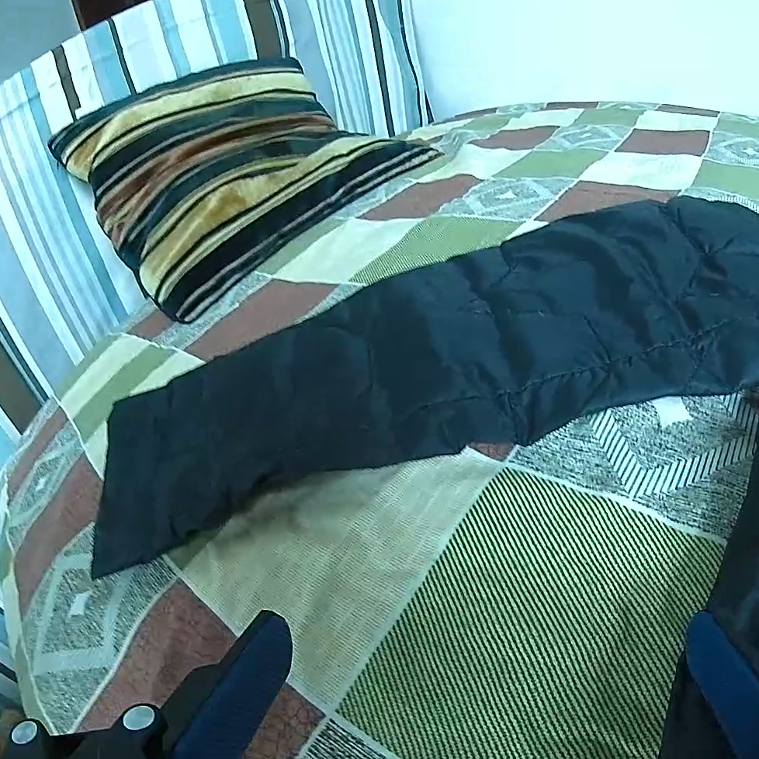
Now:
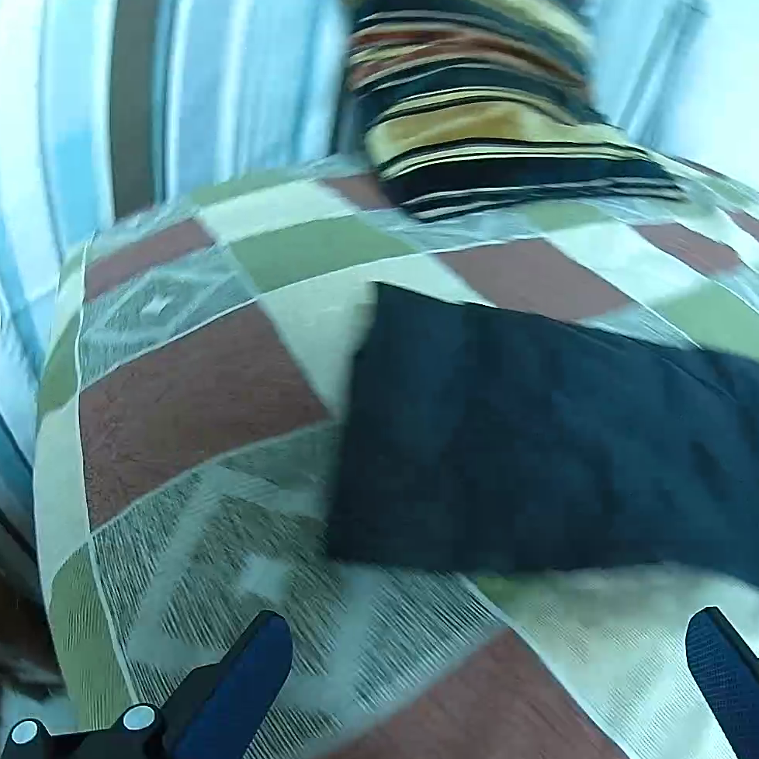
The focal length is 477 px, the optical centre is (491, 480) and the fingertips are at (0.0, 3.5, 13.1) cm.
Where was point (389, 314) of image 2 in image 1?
[122, 419]
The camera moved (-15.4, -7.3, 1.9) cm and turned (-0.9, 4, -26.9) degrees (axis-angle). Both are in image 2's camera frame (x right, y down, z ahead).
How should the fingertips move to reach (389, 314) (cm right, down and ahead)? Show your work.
Same point in image 1: (122, 419)
Lens distortion: too large to triangulate
Depth ≈ 18.3 cm
Right of the camera ≈ -4.2 cm
Down from the camera ≈ -6.8 cm
Offset = (right, down, depth) − fingertips = (-4.2, -6.8, 18.3) − (0.0, 3.5, 13.1) = (-4.2, -10.3, 5.2) cm
Between the fingers? no
